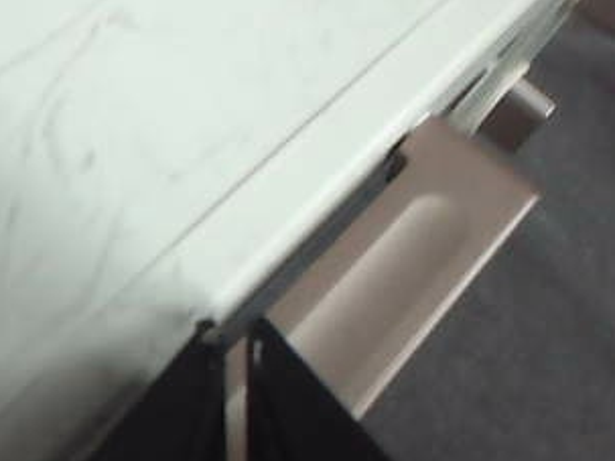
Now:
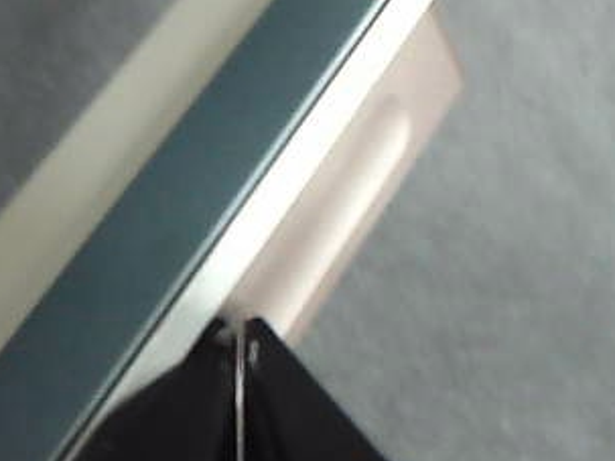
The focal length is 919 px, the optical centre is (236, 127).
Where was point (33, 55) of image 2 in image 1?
out of view
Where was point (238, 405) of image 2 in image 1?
on the gripper
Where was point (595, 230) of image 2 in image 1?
out of view
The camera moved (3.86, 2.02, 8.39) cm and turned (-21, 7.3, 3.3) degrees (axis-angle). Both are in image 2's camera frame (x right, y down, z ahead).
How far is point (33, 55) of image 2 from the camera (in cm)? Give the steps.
Same point in image 1: out of view, so can't triangulate
Depth: about 26.9 cm
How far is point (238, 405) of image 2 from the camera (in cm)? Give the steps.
Same point in image 1: it moves with the camera, so can't triangulate
Depth: about 10.2 cm
